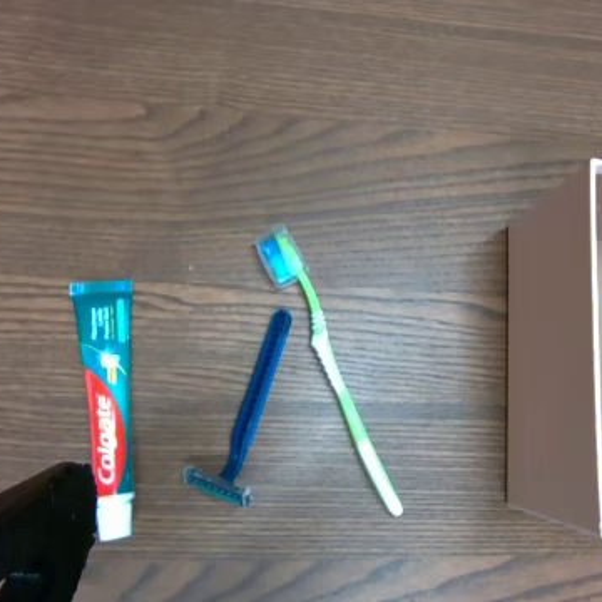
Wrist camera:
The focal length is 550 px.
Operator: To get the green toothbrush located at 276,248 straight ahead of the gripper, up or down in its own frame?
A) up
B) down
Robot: B
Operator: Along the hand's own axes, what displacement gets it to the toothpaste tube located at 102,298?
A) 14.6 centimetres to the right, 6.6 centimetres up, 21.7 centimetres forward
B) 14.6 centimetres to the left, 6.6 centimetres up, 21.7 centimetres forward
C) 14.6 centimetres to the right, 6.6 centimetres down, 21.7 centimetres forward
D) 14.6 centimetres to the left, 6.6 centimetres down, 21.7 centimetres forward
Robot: D
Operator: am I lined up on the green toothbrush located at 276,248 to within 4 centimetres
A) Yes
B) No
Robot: B
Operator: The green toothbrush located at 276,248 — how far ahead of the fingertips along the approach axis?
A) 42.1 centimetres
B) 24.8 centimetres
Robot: B
